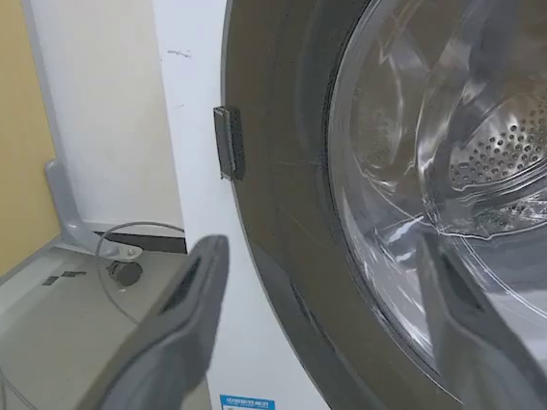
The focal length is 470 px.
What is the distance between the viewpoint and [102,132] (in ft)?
3.456

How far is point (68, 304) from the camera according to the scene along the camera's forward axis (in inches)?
40.72

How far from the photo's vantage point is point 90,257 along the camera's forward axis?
1.180m

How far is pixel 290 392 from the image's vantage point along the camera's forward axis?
546 mm

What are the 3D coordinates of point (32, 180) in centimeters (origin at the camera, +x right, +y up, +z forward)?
(-49.5, 4.8, 103.1)

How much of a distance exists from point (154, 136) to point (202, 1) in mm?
677

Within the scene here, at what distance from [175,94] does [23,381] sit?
2.209 ft

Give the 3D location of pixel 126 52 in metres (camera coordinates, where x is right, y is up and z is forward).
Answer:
(-0.283, 0.294, 0.959)

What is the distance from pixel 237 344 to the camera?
20.93 inches

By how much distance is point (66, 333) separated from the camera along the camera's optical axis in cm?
95.1

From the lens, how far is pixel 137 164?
107.0 centimetres

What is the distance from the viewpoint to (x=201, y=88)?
409 mm

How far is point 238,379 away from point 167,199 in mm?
604

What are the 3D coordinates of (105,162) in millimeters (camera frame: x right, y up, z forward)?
(-367, 91, 1086)

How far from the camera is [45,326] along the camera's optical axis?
3.195 ft
